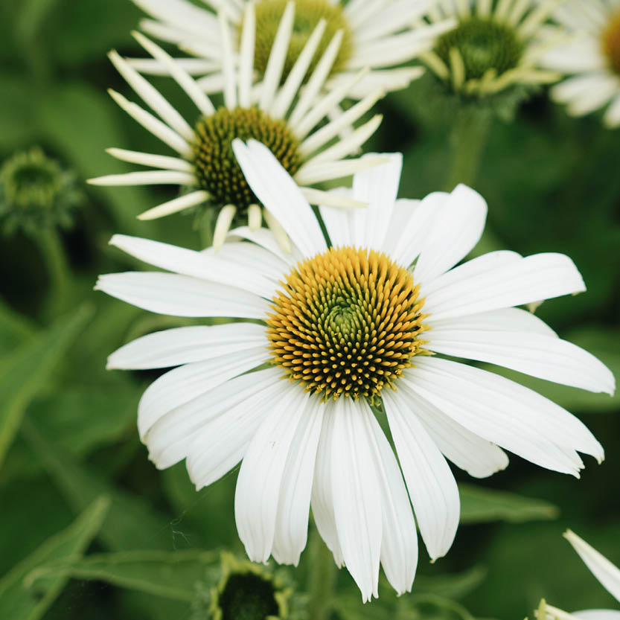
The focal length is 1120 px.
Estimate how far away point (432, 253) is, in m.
0.23
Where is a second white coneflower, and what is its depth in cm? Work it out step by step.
Position in the image: (246, 122)
Edge pixels: (92, 180), (382, 93)
Span in pixels = √((382 - 92)² + (180 - 93)²) = 303 px
True span ≈ 6.9 cm
Distance from the camera = focal length · true span / span in pixels = 1120 · 6.9 / 303 = 25.5 cm
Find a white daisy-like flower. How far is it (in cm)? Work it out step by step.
Position in the image: (353, 367)
Edge pixels: (115, 352), (610, 389)
Span in pixels = √((610 - 115)² + (389 - 352)²) = 496 px
True span ≈ 9.8 cm
Distance from the camera = focal length · true span / span in pixels = 1120 · 9.8 / 496 = 22.1 cm
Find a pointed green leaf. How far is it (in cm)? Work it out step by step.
Position in the image: (501, 506)
Edge pixels: (461, 502), (558, 512)
Span in pixels = √((558 - 461)² + (512 - 502)²) = 98 px
True span ≈ 2.2 cm
Distance from the camera = focal length · true span / span in pixels = 1120 · 2.2 / 98 = 25.1 cm
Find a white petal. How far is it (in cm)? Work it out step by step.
Position in the image: (356, 496)
Edge pixels: (344, 397), (367, 600)
Span in pixels = √((367 - 344)² + (600 - 397)²) = 204 px
True span ≈ 3.7 cm
Distance from the camera = focal length · true span / span in pixels = 1120 · 3.7 / 204 = 20.3 cm
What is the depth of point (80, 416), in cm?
29.2
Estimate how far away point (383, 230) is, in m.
0.24
